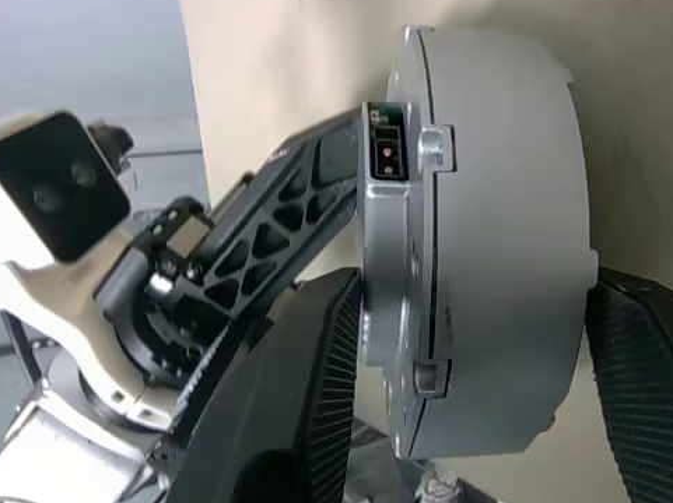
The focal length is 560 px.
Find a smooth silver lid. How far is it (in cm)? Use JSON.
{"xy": [516, 241], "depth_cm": 8.3}
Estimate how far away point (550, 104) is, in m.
0.09
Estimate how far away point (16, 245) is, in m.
0.16
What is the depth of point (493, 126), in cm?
8.9
